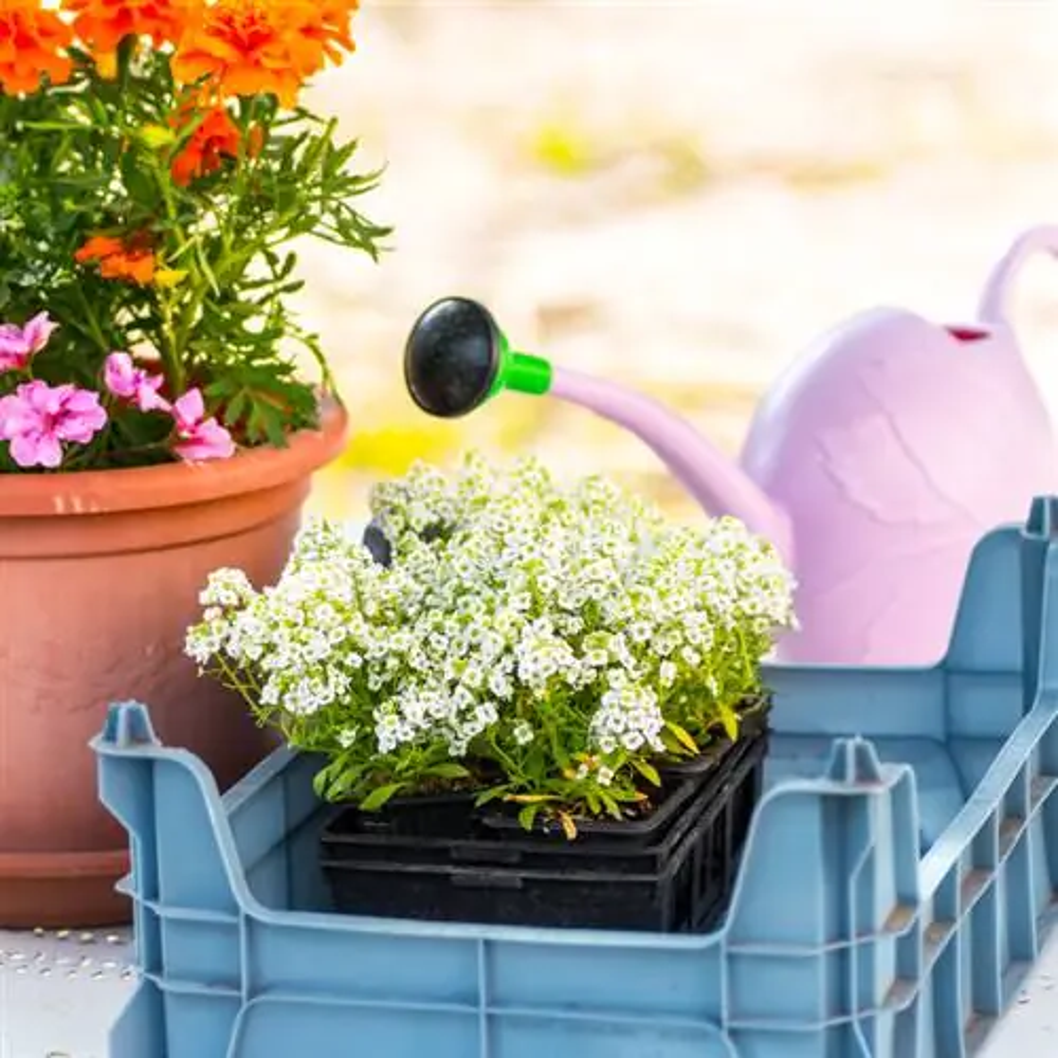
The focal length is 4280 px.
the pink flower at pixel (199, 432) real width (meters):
0.03
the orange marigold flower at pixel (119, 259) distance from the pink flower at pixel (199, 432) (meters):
0.08
